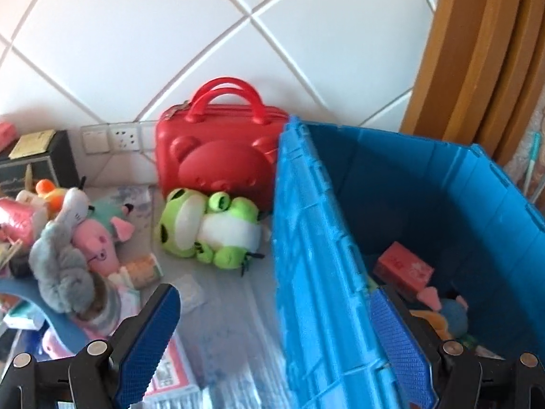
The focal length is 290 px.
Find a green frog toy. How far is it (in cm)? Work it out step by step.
Location: (217, 229)
Edges: (162, 214), (260, 240)
Span in pixels = √((260 - 162)² + (240 - 214)²) = 101 px
Actual span ≈ 20.3 cm
Depth = focal length · actual span / span in pixels = 290 · 20.3 / 101 = 58.3 cm
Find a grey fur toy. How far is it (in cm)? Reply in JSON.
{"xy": [59, 266], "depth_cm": 34.6}
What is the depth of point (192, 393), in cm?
38.1
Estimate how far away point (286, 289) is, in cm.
37.0
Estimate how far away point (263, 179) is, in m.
0.615
